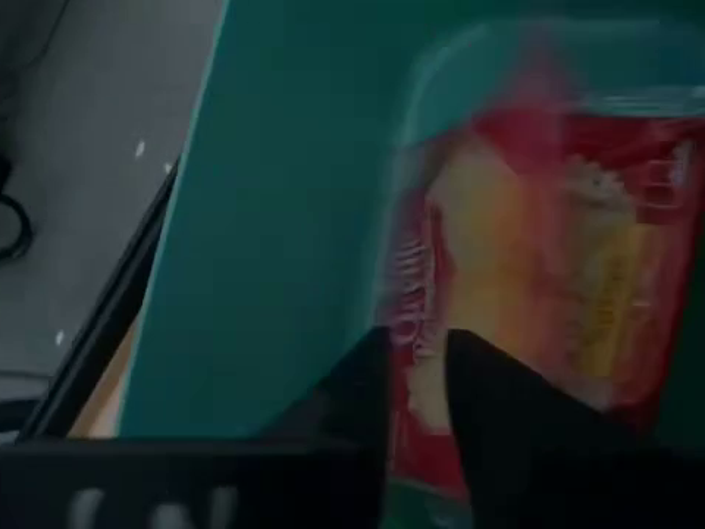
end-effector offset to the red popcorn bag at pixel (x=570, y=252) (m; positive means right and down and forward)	0.060, -0.002, 0.071
